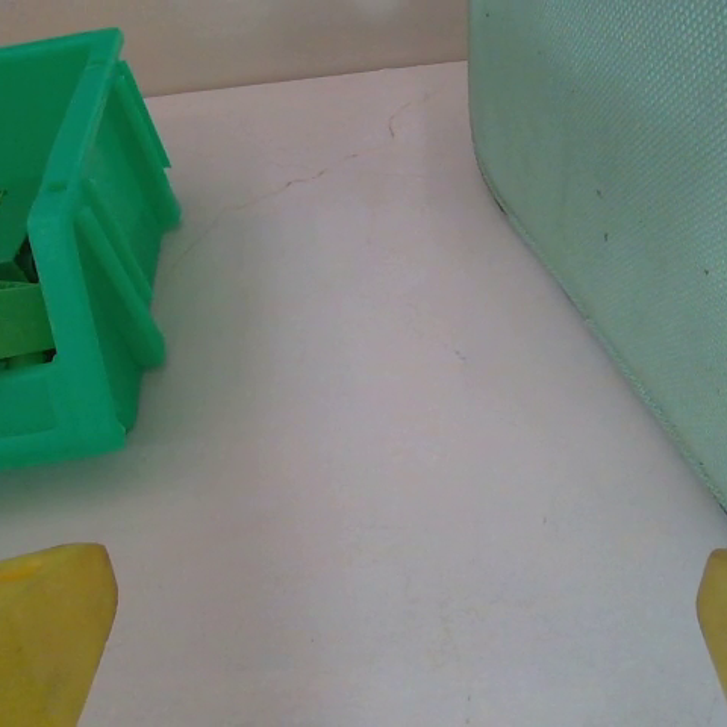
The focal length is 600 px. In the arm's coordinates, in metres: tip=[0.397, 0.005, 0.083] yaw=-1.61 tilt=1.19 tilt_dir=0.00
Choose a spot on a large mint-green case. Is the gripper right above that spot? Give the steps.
Large mint-green case: pixel (683, 152)
Spot straight below the gripper: (433, 686)
Offset right in the image: about 0.064 m
Offset up in the image: about 0.088 m
Image right, in the arm's axes = (cos(yaw), sin(yaw)) = (cos(-1.61), sin(-1.61)) = (-0.039, -0.999)
Image up, in the arm's axes = (-sin(yaw), cos(yaw)) = (0.999, -0.039)
Move = offset right * image right + offset up * image up = 0.064 * (-0.039, -0.999) + 0.088 * (0.999, -0.039) = (0.085, -0.067) m
Goal = tip + move = (0.397, 0.005) + (0.085, -0.067) = (0.482, -0.062) m
Length of the move = sqrt(0.085^2 + (-0.067)^2) = 0.108 m
Lined up (within 0.02 m)? 0.108 >= 0.02, so no
